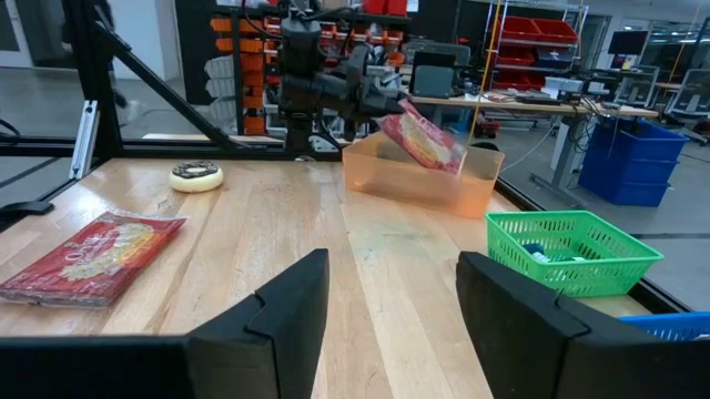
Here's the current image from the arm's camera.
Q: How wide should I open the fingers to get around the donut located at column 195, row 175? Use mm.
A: It measures about 80 millimetres.
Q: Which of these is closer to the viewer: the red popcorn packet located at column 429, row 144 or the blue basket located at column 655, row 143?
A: The red popcorn packet is in front.
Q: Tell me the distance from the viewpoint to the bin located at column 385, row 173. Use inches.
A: The bin located at column 385, row 173 sits about 23.1 inches away.
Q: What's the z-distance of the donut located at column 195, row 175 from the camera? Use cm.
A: Somewhere near 58.5 centimetres.
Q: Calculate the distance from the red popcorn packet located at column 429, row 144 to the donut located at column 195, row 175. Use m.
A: Just about 0.385 metres.
